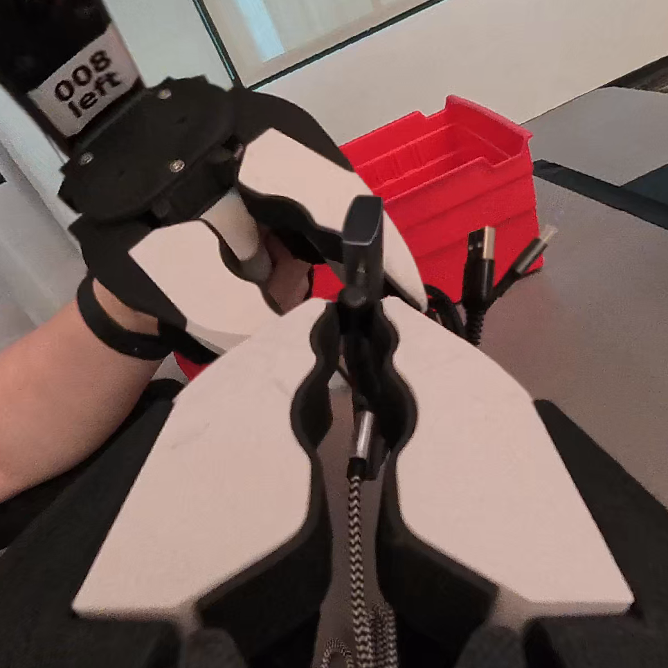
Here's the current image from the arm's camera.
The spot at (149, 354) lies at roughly 343 millimetres from the camera.
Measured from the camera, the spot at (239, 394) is 98 millimetres away.
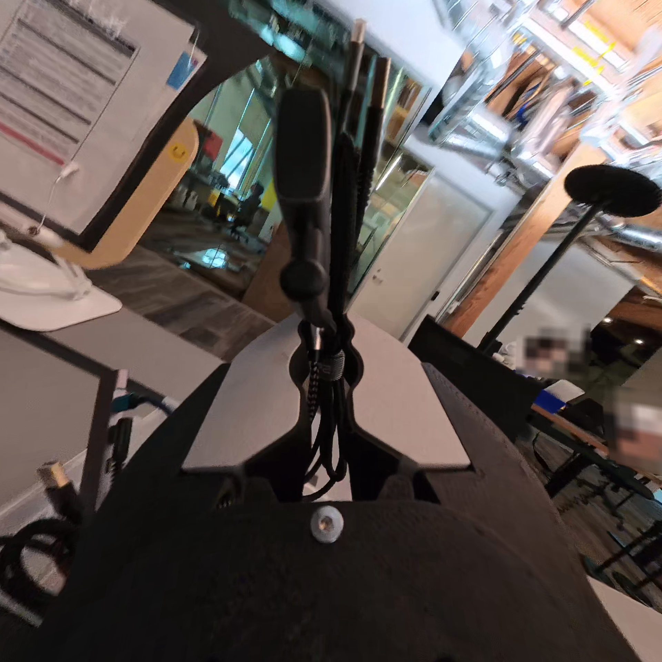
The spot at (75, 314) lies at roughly 431 millimetres from the camera.
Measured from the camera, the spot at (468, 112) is 2424 millimetres away.
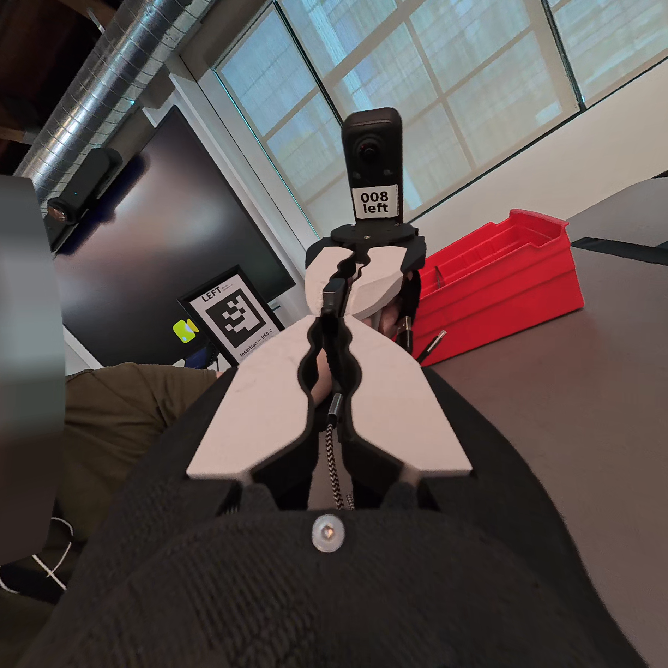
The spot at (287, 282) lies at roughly 1506 millimetres from the camera.
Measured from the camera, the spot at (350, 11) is 2225 millimetres away.
